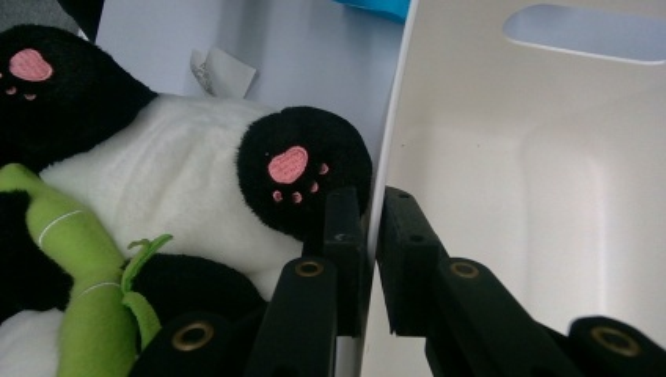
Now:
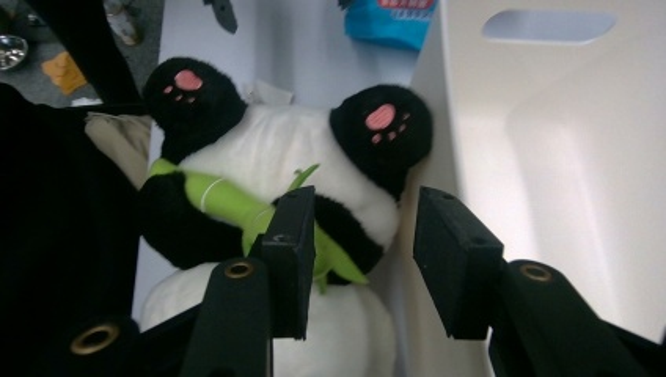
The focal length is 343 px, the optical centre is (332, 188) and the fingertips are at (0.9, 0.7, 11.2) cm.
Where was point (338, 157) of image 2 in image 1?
[239, 202]
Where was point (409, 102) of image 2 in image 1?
[332, 149]
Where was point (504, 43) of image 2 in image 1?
[537, 48]
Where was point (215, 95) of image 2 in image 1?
[73, 90]
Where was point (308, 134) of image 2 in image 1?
[210, 159]
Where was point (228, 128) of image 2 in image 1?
[111, 131]
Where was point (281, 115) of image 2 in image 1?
[182, 124]
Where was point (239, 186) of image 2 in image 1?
[98, 224]
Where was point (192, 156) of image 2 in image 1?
[57, 165]
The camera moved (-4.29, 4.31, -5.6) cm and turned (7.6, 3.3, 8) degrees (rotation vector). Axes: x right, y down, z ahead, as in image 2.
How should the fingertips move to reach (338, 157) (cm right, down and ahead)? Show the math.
In image 1: (239, 202)
Lens distortion: small
With the camera's turn undone = (239, 202) rotated by (-7.6, -3.3, -8) degrees = (222, 263)
Disparity in x = 222 - 338 = -116 px
Pixels from centre = 222 - 332 = -110 px
Depth = (focal length * move right - pixels from centre * move ahead) / disparity = (343 * (-4.29) - (-110) * (-5.6)) / (-116) = (-1471.47 - 616) / (-116) = -2087.47 / (-116) = 18.0 cm
Right of the camera = (x - centre x) * depth / focal length = (338 - 332) * 18.0 / 343 = 0.3 cm
Down from the camera = (y - centre y) * depth / focal length = (157 - 188) * 18.0 / 343 = -1.6 cm
From the fingertips = (right, down, depth) - fingertips = (0.3, -1.6, 18.0) - (0.9, 0.7, 11.2) = (-0.6, -2.3, 6.8) cm
Would closing now pinch that exact spot? no
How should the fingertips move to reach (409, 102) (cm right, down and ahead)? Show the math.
In image 1: (332, 149)
Lens distortion: small
With the camera's turn undone = (332, 149) rotated by (-7.6, -3.3, -8) degrees = (310, 196)
Disparity in x = 310 - 409 = -99 px
Pixels from centre = 310 - 332 = -22 px
Depth = (focal length * move right - pixels from centre * move ahead) / disparity = (343 * (-4.29) - (-22) * (-5.6)) / (-99) = (-1471.47 - 123.2) / (-99) = -1594.67 / (-99) = 16.1 cm
Right of the camera = (x - centre x) * depth / focal length = (409 - 332) * 16.1 / 343 = 3.6 cm
Down from the camera = (y - centre y) * depth / focal length = (102 - 188) * 16.1 / 343 = -4.0 cm
From the fingertips = (right, down, depth) - fingertips = (3.6, -4.0, 16.1) - (0.9, 0.7, 11.2) = (2.7, -4.7, 4.9) cm
Would closing now pinch that exact spot? no
